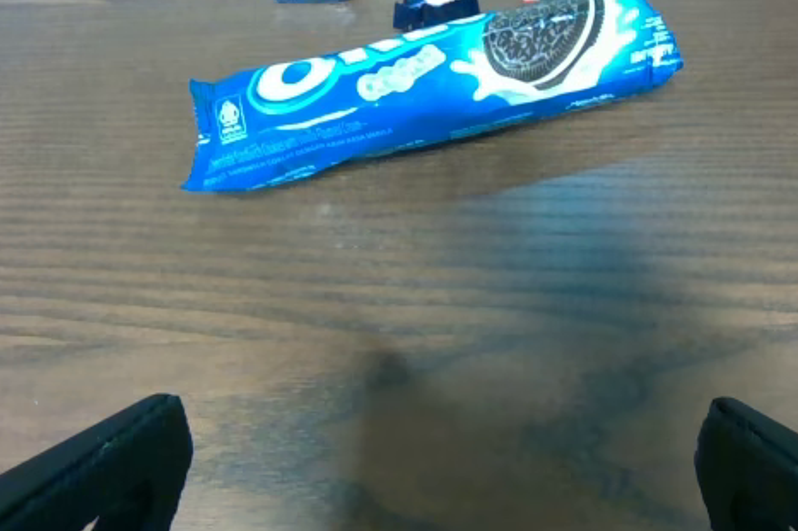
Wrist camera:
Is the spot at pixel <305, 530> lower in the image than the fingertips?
yes
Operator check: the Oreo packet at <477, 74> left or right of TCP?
right
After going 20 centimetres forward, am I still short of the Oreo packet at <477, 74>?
no
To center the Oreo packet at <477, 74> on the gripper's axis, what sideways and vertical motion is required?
right by 1.4 centimetres, up by 3.6 centimetres
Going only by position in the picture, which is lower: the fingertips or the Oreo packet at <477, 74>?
the fingertips
